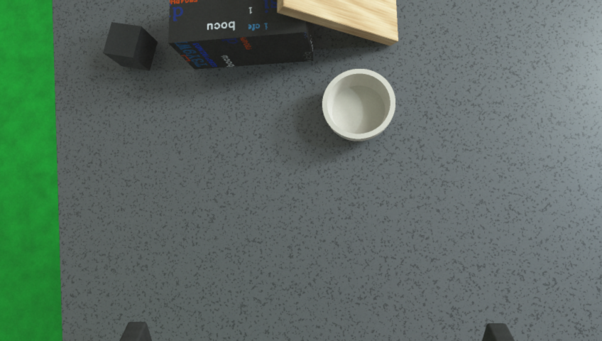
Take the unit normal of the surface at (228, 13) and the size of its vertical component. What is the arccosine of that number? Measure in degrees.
0
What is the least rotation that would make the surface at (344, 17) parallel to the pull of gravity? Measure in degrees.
52
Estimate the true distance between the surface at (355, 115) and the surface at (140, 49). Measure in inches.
7.6
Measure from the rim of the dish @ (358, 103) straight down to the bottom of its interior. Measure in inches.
0.8
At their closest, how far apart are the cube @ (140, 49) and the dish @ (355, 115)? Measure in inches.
6.5
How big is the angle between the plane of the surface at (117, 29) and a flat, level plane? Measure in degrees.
0
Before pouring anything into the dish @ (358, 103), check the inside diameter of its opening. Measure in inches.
1.9
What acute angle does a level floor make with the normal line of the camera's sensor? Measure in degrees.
79
